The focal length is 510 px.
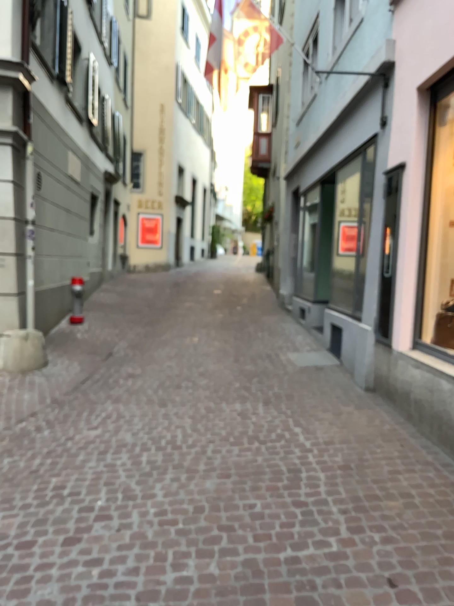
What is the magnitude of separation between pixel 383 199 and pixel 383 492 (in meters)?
2.78

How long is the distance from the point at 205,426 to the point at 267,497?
1271mm

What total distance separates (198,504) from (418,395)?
6.31 ft

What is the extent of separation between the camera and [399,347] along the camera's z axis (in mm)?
4246

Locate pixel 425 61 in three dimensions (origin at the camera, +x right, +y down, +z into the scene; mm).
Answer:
(1506, -1770, 3854)

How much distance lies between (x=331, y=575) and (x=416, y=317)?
258 cm

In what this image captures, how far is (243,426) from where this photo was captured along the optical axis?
4.03m

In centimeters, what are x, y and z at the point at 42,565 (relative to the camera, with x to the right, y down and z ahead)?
(-84, 124, 235)

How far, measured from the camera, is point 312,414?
4.25m

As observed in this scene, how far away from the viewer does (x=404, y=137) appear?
425 centimetres

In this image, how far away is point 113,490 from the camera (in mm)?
3057

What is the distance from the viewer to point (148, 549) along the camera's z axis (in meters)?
2.43

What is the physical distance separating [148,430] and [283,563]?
76.8 inches

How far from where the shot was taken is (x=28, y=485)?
10.5 feet

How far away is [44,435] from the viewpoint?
13.3 feet

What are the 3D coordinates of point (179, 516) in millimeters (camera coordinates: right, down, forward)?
(-246, 1163, 2707)

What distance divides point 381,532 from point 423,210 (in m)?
2.65

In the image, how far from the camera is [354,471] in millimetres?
3148
